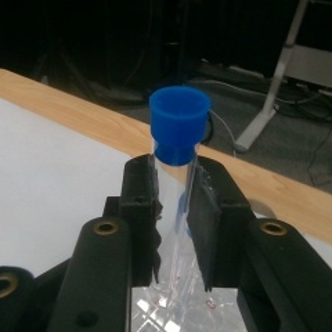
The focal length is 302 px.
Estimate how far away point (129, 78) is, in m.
1.519
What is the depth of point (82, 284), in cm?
5.4
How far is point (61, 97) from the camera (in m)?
0.516
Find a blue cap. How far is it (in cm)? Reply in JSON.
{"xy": [180, 125], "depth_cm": 6.5}
